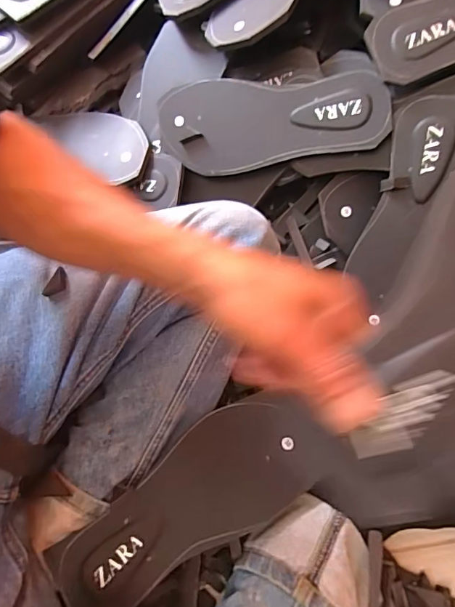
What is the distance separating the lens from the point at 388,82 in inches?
15.77

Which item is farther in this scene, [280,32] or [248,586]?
[280,32]

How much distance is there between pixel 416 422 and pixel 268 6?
0.43 metres

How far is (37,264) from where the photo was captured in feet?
1.30

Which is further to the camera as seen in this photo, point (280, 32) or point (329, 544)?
point (280, 32)

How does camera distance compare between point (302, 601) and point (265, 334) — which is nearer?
point (265, 334)

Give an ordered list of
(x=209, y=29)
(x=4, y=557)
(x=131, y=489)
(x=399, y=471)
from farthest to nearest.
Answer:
(x=209, y=29), (x=131, y=489), (x=4, y=557), (x=399, y=471)

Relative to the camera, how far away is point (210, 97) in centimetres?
46.4

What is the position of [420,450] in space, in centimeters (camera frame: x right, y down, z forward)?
(9.5, 7.0, 22.9)

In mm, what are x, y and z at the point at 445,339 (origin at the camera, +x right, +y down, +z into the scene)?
(112, 17, 233)

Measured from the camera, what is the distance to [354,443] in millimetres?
236

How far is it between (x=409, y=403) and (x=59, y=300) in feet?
0.97

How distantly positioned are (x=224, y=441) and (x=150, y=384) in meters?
0.09

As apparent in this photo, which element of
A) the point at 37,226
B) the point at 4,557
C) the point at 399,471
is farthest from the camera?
the point at 4,557

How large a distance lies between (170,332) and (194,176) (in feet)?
0.63

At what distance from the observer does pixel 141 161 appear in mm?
483

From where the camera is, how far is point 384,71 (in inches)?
15.84

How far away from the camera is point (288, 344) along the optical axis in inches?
9.31

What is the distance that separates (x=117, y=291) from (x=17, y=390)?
0.12 meters

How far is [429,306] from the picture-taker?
0.795ft

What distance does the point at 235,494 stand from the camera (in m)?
0.42

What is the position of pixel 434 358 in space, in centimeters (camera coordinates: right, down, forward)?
(10.6, 2.6, 23.3)

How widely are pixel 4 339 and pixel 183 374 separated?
0.16m
